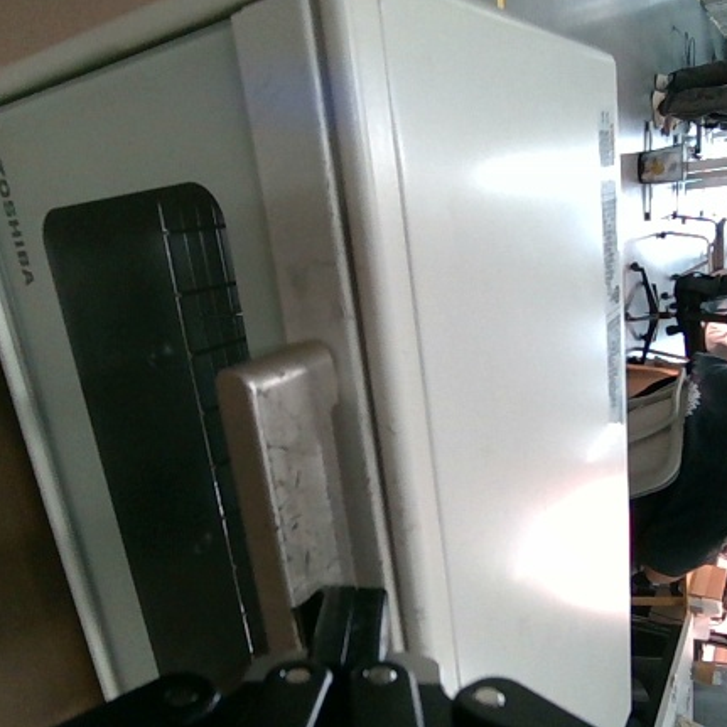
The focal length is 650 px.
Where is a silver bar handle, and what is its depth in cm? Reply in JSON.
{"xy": [289, 474], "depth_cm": 14.2}
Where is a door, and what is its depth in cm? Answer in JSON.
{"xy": [113, 323], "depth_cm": 24.5}
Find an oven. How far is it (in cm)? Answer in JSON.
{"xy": [483, 323], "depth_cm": 18.8}
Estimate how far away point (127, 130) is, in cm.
17.8
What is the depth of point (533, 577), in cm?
23.5
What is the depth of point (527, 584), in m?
0.228
